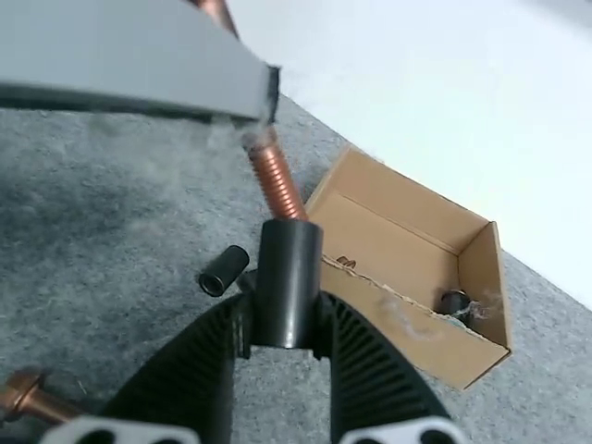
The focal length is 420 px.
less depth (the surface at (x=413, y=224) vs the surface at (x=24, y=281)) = The surface at (x=24, y=281)
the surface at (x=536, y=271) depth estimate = 44cm
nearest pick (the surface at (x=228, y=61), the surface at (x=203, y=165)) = The surface at (x=228, y=61)
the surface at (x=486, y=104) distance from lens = 42cm
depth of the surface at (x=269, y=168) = 11cm
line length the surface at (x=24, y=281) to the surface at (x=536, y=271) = 45cm
